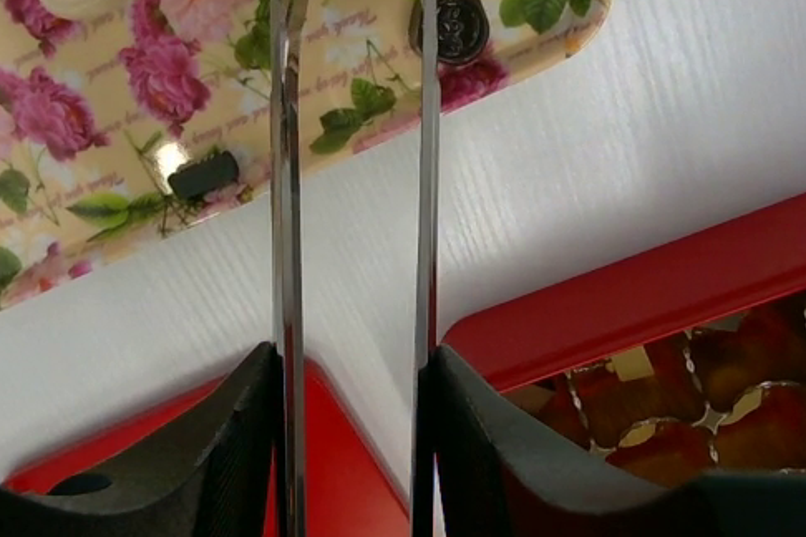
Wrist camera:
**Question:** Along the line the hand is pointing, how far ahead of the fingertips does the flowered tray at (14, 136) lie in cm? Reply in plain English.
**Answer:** The along-axis distance from the fingertips to the flowered tray works out to 12.4 centimeters.

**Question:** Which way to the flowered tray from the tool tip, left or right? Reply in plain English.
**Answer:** To bring the tool in line with the flowered tray, nudge it left.

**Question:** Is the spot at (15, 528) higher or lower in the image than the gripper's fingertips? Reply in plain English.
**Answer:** The spot at (15, 528) is lower in the image.

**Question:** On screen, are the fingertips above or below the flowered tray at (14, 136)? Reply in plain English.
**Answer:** In the image, the fingertips are below the flowered tray at (14, 136).

